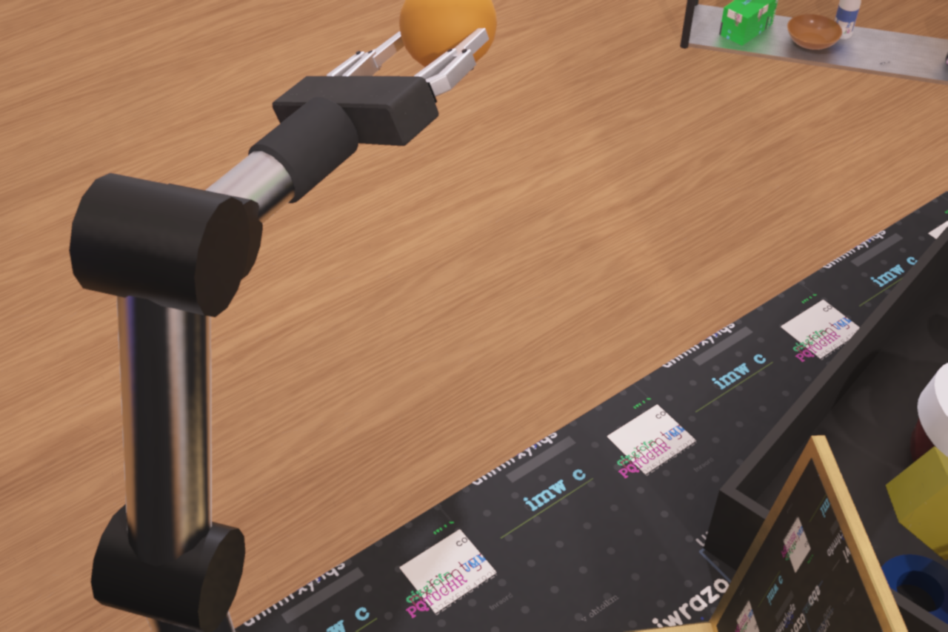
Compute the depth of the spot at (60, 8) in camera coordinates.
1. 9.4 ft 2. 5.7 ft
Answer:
1. 9.4 ft
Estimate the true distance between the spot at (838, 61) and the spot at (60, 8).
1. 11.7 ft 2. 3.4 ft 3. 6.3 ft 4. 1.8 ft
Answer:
3. 6.3 ft
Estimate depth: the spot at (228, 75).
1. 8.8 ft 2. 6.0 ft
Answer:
1. 8.8 ft
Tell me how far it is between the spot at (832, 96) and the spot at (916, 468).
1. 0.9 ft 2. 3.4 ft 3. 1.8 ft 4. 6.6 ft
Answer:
4. 6.6 ft
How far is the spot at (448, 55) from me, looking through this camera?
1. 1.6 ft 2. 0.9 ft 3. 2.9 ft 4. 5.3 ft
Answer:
3. 2.9 ft
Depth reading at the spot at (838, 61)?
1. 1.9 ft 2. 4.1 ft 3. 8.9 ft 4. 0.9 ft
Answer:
3. 8.9 ft
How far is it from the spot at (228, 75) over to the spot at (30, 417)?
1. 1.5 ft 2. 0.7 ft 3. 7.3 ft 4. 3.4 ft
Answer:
4. 3.4 ft
